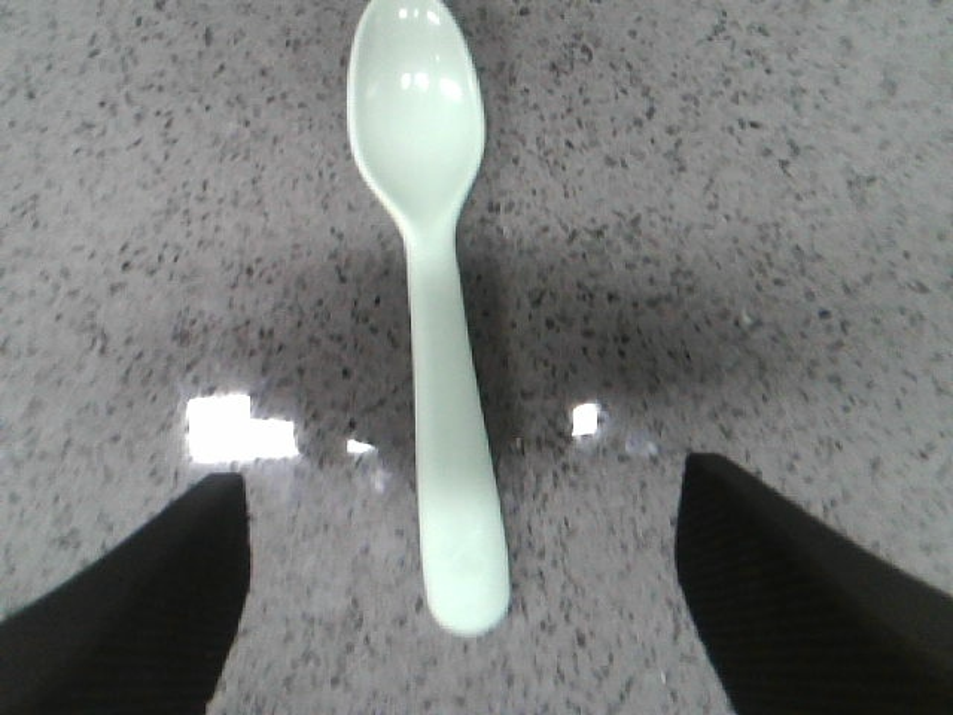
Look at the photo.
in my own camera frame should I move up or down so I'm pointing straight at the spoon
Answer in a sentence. To point straight at the spoon, the robot's hand shifts in its camera picture up.
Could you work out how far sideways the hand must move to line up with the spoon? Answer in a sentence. The side-to-side move that centers the gripper on the spoon is 1.0 centimeters to the left.
